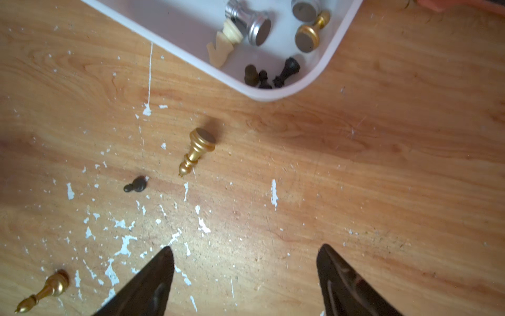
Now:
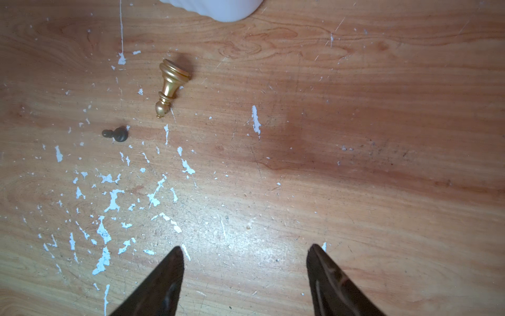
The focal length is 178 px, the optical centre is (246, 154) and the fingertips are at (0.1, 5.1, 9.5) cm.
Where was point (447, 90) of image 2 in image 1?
[444, 197]
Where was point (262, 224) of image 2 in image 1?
[269, 288]
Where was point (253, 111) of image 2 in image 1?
[273, 185]
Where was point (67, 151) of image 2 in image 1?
[80, 190]
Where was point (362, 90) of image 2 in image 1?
[373, 183]
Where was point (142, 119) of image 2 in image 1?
[163, 173]
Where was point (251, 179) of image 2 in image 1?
[263, 246]
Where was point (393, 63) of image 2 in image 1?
[402, 165]
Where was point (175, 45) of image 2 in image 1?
[203, 108]
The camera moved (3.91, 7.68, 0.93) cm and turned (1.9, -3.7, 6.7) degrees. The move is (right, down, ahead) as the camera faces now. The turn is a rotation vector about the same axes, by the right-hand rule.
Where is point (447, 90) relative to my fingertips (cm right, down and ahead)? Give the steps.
Match in image 1: (444, 197)
Lens distortion: small, but non-square pixels can throw off triangulation
Estimated depth ≈ 16.1 cm
Right of the camera ≈ 18.3 cm
Down from the camera ≈ -5.4 cm
From the fingertips = (right, down, depth) − fingertips = (18.3, -5.4, 16.1) − (0.1, 5.1, 9.5) = (18.2, -10.5, 6.6) cm
Is that point where the fingertips would close? no
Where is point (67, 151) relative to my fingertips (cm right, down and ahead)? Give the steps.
Match in image 1: (80, 190)
Lens distortion: small
With the camera's turn undone = (80, 190) rotated by (-1.9, 3.7, -6.7) degrees = (104, 212)
Disparity in y = 212 − 151 = 61 px
Pixels from centre = 212 − 154 = 58 px
Depth = (focal length × move down − pixels from centre × move ahead) / disparity = (178 × 7.68 − 58 × 0.93) / 61 = (1367.04 − 53.94) / 61 = 1313.1 / 61 = 21.5 cm
Right of the camera ≈ -21.8 cm
Down from the camera ≈ -0.2 cm
From the fingertips = (right, down, depth) − fingertips = (-21.8, -0.2, 21.5) − (0.1, 5.1, 9.5) = (-21.9, -5.3, 12.0) cm
Is that point where the fingertips would close? no
